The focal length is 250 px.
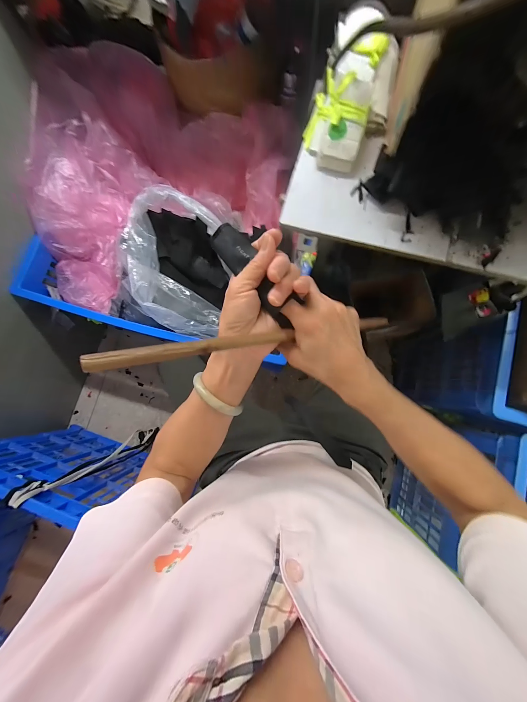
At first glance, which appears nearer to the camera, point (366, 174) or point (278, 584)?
point (278, 584)

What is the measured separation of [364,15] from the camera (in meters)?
0.42

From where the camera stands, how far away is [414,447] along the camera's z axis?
9.84 inches

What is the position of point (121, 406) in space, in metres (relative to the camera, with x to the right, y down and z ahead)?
(-0.615, 0.242, 1.053)

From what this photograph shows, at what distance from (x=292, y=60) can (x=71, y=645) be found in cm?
106.9

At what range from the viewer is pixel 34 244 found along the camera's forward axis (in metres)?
0.73

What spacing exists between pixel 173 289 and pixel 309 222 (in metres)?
0.44

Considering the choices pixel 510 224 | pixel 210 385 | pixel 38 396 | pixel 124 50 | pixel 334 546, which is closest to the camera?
pixel 334 546

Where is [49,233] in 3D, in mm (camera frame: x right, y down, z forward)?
(-636, -348, 725)

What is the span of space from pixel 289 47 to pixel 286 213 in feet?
1.92

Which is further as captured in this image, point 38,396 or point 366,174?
point 38,396

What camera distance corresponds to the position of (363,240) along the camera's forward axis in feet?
1.31

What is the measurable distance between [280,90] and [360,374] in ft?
2.79

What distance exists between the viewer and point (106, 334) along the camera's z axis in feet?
3.40

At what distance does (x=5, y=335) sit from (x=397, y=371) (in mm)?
1673

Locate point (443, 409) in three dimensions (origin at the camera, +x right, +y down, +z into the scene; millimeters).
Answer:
(535, 174, 732)

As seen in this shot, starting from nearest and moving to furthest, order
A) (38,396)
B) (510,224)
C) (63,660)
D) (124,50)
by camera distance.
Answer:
(63,660) → (510,224) → (124,50) → (38,396)

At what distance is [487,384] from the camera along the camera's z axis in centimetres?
56.5

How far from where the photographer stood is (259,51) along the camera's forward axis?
2.060ft

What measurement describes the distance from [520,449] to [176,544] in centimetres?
69.8

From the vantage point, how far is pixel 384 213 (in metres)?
0.40

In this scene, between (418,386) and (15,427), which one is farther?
(15,427)

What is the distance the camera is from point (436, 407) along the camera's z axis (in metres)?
0.76
